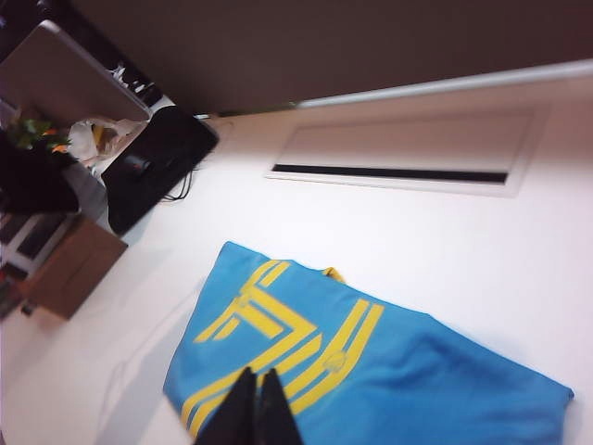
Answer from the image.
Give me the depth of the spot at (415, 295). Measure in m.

0.398 m.

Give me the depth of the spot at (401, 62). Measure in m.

0.485 m.

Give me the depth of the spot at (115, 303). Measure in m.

0.685 m.

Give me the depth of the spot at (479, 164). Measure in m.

0.443 m.

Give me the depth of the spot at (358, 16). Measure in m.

0.453 m.

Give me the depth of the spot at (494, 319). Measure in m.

0.346 m.

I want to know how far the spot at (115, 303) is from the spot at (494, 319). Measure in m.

0.573 m.

